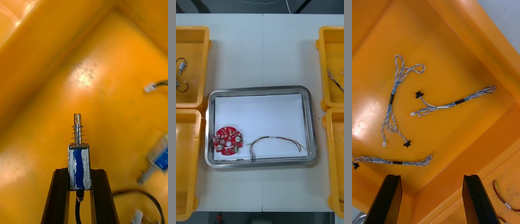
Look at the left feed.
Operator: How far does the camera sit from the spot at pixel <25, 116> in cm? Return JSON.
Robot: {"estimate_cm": 13.0}
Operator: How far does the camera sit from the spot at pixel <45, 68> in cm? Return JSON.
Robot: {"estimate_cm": 10.8}
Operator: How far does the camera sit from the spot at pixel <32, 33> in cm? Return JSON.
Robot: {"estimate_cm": 6.9}
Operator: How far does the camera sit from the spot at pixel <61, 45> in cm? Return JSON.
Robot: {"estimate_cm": 10.1}
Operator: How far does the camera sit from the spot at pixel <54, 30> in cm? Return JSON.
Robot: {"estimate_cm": 8.1}
